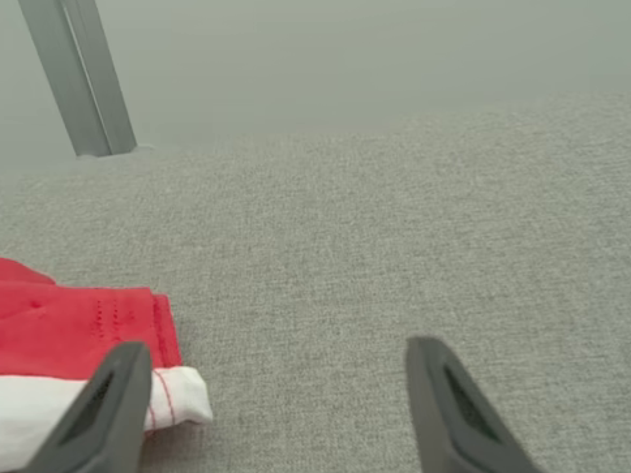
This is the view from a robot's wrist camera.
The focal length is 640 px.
From the camera, how far is pixel (x=483, y=21)?
(A) 1.053 m (B) 1.692 m (C) 2.719 m (D) 0.655 m
Answer: (D) 0.655 m
How far back from the lens is pixel (x=46, y=228)?
(A) 0.170 m (B) 0.310 m
Answer: (B) 0.310 m
How long would a straight line from pixel (x=304, y=243) to pixel (x=483, y=21) be?
(A) 0.272 m (B) 0.093 m (C) 0.159 m (D) 0.465 m
Answer: (D) 0.465 m
Give an estimate of the distance between pixel (x=445, y=170) and pixel (x=46, y=228).
(A) 0.107 m (B) 0.355 m (C) 0.195 m (D) 0.059 m
Answer: (C) 0.195 m
the camera and pixel (x=556, y=326) more than 0.09 m apart?
(A) No (B) Yes
Answer: (B) Yes
distance camera pixel (x=304, y=243)
(A) 0.842 m (B) 0.477 m (C) 0.270 m
Answer: (C) 0.270 m
Is pixel (x=141, y=305) in front of pixel (x=350, y=129), as seen from the camera?
(A) Yes (B) No
Answer: (A) Yes
